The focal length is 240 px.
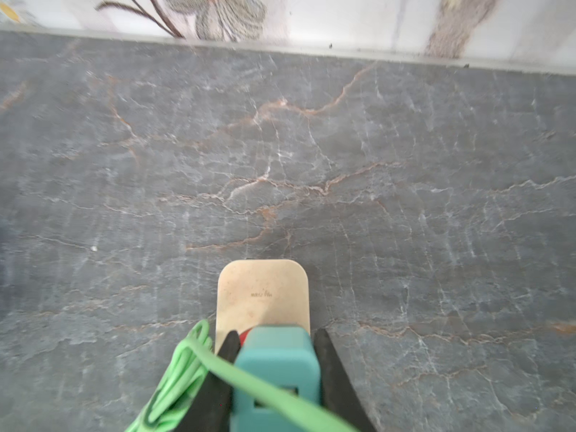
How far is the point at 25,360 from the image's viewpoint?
0.169 metres

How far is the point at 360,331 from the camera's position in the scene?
162 millimetres

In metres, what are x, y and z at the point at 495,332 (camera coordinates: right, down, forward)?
(0.125, 0.066, 0.158)

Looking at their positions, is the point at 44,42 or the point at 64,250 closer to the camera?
the point at 64,250

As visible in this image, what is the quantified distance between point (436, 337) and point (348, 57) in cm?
21.6

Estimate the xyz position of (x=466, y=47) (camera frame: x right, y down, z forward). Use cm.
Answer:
(15.2, -13.5, 21.5)

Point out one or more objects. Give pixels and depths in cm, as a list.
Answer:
- teal charger plug (276,374): 7.1 cm

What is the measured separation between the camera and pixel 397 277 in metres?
0.170

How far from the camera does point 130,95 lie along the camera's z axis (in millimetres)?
226

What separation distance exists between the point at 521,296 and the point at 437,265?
4.9 cm

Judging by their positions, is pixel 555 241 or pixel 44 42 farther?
pixel 44 42

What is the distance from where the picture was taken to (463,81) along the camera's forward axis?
20.5 centimetres

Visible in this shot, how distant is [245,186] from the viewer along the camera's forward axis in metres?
0.193

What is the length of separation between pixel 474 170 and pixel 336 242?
11.2 cm

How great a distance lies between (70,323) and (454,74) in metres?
0.354

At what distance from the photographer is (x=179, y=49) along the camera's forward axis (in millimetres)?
236

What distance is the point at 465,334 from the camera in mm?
159
